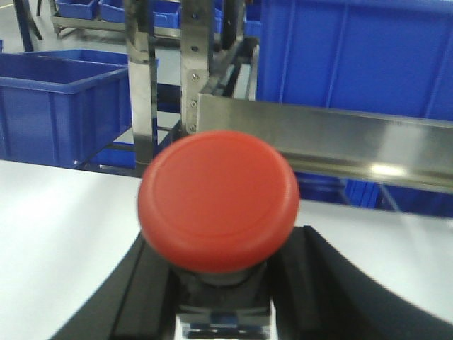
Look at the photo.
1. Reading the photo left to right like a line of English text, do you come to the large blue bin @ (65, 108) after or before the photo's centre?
Before.
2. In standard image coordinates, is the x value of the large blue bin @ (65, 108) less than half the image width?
Yes.
